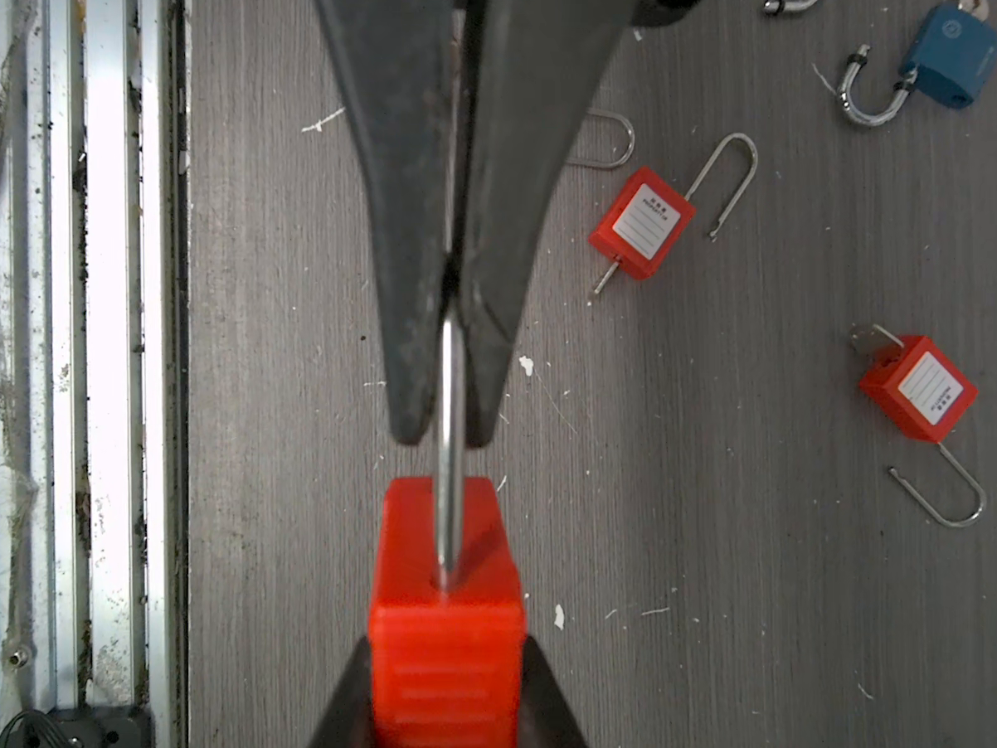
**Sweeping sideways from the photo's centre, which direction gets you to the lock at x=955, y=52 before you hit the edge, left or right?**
Right

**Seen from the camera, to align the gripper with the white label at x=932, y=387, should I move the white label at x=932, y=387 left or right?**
Left

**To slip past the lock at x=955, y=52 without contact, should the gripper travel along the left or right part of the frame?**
Left

